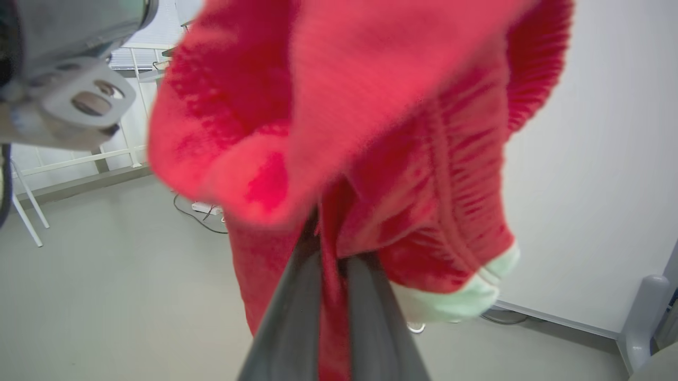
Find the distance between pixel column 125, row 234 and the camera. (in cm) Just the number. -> 134.8
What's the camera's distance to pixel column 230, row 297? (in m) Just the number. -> 0.853
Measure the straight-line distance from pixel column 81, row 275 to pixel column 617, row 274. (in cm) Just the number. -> 173.8
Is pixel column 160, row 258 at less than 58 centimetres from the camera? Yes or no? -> No
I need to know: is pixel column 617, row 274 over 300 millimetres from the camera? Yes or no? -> Yes
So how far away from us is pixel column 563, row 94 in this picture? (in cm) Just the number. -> 45.9
